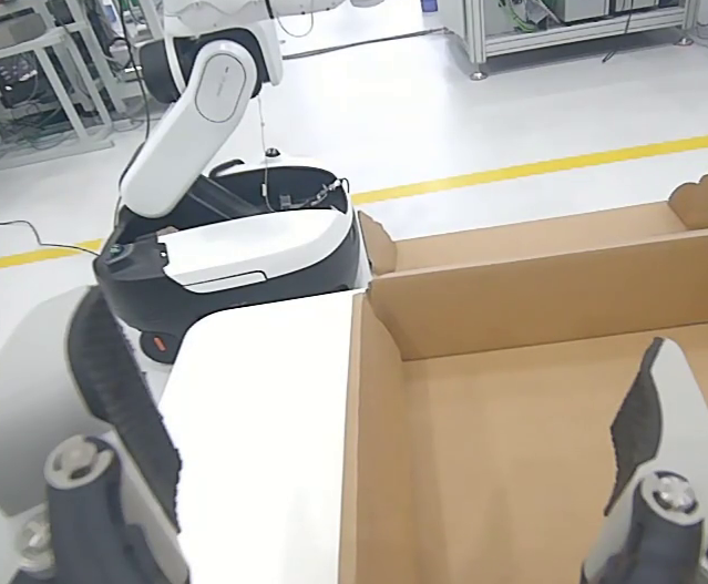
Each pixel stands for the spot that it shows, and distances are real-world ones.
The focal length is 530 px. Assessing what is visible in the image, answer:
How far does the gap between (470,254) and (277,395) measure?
0.271 metres

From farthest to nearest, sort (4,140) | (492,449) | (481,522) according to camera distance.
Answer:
(4,140), (492,449), (481,522)

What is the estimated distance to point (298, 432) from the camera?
1.192 ft

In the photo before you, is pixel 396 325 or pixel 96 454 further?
pixel 396 325

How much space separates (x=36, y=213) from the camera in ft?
8.620

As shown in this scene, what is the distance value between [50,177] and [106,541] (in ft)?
11.009

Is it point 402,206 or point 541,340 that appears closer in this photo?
point 541,340

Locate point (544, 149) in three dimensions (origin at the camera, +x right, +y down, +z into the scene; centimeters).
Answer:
(78.1, -58.5, 215.7)

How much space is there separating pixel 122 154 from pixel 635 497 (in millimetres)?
3267

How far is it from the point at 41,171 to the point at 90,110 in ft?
2.156

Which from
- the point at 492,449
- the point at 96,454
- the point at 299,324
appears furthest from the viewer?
the point at 299,324

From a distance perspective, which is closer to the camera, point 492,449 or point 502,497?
point 502,497

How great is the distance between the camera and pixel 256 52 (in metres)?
1.233

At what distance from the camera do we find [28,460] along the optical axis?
0.083 metres

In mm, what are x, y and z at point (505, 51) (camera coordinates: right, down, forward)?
(822, -1301, 2867)

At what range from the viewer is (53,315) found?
0.098m

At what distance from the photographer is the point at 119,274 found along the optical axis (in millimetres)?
1348

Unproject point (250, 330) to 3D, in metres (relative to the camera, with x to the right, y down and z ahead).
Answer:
(-0.088, 0.033, 0.455)

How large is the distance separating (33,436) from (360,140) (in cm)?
256.3

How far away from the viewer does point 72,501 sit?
0.256ft

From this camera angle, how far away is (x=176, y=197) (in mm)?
1401

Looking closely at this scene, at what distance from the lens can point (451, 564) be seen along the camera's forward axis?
0.851 feet

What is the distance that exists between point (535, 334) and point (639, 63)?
2871 millimetres
